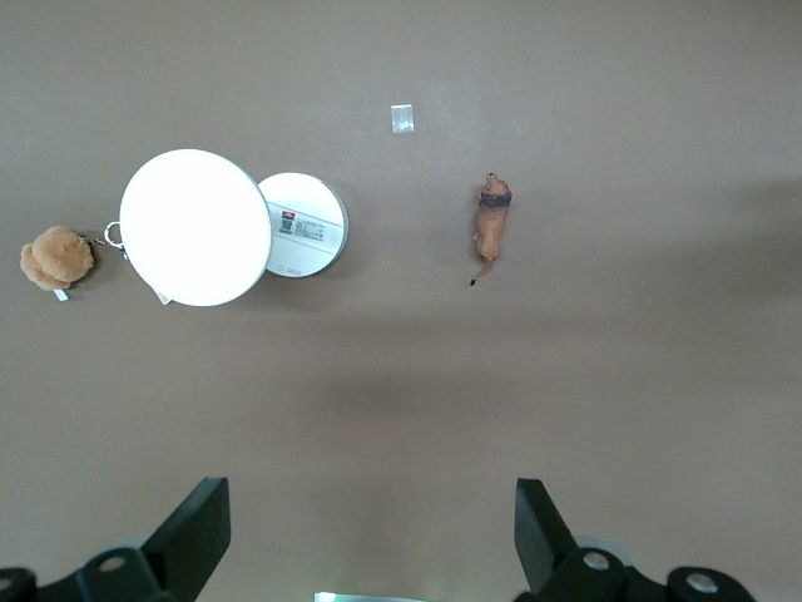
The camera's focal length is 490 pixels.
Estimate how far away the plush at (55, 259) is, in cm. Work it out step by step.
Real span ≈ 7.6 cm
Edges: (29, 278), (85, 240)
Span in the image = √((85 − 29)² + (278 − 240)²) = 68 px
Distance = focal length × real span ÷ span in the image = 490 × 7.6 ÷ 68 = 54.8 cm
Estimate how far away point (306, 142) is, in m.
0.558
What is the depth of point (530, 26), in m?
0.527
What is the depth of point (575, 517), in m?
0.644
